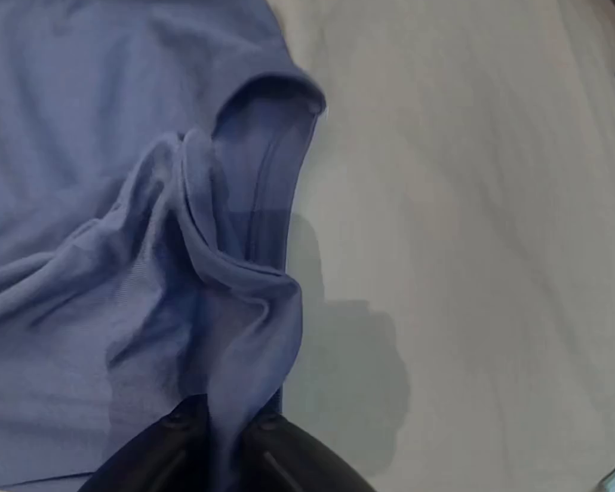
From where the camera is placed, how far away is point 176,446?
0.070m

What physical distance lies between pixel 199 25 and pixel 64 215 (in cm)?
12.5

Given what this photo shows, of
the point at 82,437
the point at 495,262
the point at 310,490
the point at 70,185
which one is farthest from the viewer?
the point at 495,262

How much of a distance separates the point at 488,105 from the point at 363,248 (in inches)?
5.09

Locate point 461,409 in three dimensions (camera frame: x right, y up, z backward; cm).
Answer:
(7.9, -7.6, -14.6)

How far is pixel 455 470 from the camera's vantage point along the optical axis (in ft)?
0.462

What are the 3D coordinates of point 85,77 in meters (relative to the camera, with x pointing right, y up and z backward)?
(-0.115, 0.096, -0.143)

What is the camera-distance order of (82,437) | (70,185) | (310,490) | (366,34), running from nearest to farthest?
(310,490)
(82,437)
(70,185)
(366,34)

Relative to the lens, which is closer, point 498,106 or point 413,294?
point 413,294

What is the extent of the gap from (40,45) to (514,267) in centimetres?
30.3

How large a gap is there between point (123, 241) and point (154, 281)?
23 mm

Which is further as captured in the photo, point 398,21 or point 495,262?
point 398,21

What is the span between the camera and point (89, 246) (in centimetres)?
11.3

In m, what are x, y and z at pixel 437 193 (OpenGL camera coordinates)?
(0.066, 0.026, -0.164)

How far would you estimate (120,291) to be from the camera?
0.118 m

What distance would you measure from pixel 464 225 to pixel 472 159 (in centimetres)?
3.9

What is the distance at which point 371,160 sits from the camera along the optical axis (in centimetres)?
16.2

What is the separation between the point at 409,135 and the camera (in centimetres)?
16.8

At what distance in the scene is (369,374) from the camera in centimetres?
14.3

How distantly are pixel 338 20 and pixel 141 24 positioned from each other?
0.118 m

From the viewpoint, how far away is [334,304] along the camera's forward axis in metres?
0.146

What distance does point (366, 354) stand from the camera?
0.144 m

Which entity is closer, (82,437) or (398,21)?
(82,437)
